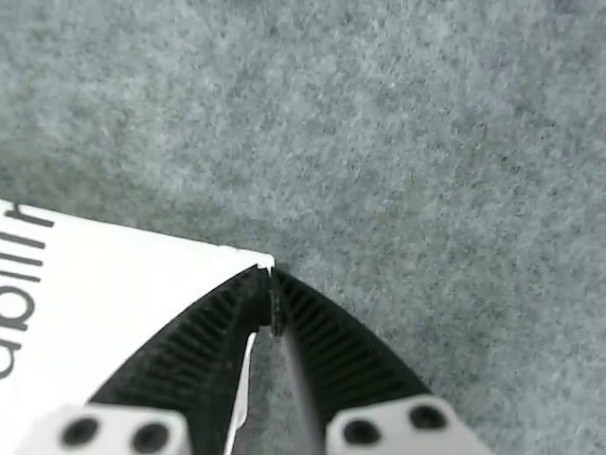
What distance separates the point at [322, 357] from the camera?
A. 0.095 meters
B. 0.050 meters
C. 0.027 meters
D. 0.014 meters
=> A. 0.095 meters
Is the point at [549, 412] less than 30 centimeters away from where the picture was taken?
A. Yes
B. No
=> A. Yes
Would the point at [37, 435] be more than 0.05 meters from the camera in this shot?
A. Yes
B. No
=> A. Yes
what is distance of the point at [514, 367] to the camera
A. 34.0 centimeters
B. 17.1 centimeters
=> B. 17.1 centimeters
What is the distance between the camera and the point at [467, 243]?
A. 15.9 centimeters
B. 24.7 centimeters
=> A. 15.9 centimeters
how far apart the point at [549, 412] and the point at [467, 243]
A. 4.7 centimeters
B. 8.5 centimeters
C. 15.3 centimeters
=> B. 8.5 centimeters
